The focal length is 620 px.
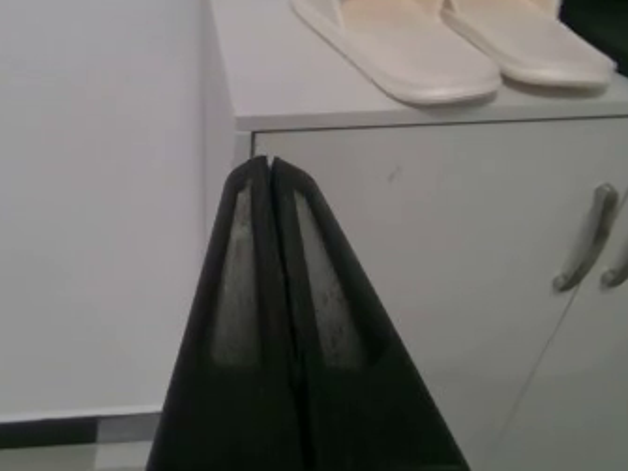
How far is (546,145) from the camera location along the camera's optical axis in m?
0.294

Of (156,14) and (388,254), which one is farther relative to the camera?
(156,14)

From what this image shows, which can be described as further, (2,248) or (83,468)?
(83,468)

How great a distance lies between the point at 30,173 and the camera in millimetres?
470

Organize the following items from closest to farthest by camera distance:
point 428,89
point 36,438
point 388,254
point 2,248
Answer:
point 428,89, point 388,254, point 2,248, point 36,438

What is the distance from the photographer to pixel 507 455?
49.4 centimetres

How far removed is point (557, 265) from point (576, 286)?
25 millimetres

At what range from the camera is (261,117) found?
0.800 feet

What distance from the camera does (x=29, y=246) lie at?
1.685 feet

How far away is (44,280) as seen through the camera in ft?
1.771

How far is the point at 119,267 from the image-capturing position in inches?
21.58

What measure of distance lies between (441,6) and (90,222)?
0.338 meters

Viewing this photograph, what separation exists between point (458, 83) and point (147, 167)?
303mm

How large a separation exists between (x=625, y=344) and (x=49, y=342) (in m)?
0.492

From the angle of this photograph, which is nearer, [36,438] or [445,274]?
[445,274]

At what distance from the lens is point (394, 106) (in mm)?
260

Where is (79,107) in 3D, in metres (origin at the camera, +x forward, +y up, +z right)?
(0.446, 0.098, -0.180)

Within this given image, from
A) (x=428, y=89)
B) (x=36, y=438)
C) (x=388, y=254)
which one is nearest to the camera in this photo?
(x=428, y=89)

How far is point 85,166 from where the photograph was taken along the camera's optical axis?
0.477 metres

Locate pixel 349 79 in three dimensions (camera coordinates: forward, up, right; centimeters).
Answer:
(27.5, 6.9, 1.5)

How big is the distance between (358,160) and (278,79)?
0.050 metres

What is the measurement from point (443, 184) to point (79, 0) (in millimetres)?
281

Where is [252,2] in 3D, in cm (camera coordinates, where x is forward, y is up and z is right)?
(34.1, 13.2, -3.5)
